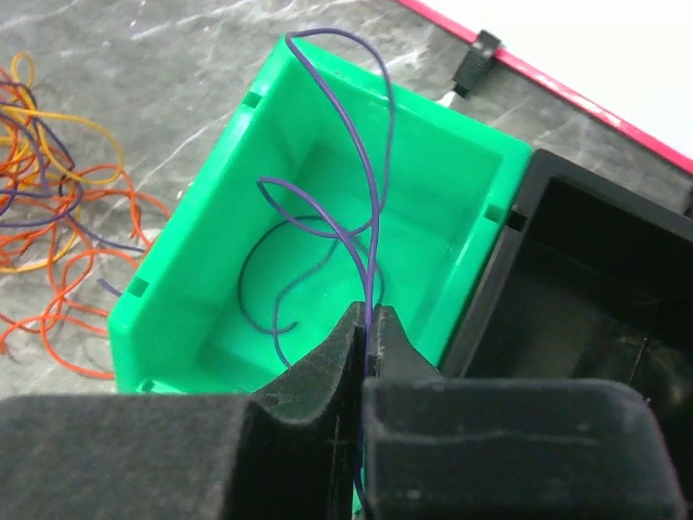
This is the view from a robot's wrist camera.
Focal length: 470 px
### what is distance between the point at (624,183) and the point at (206,200)
Use meters. Round it. Just the number.
0.23

### Quick sanity check: the point at (394,157) more than 0.6m out from the camera?
nope

### Compare the depth of the point at (206,200) and the point at (221,353); which is closer to the camera?
point at (206,200)

### what's the real distance the point at (310,340) to the point at (601,51)
Use meters. Round it. Just the number.
0.22

### I'd like the distance from the camera to the point at (43,379). Use meters. Round it. Just the number.
0.27

### Looking at this photo, what's the depth of the point at (601,51) (meters)? Round it. Just the number.
0.23

### Any idea how far the point at (221,353) is from the point at (43,379) (meters)? Round it. Just the number.
0.10

### I want to know how far the point at (624,183) is from the camera. Use meters. Round it. Just the number.
0.27

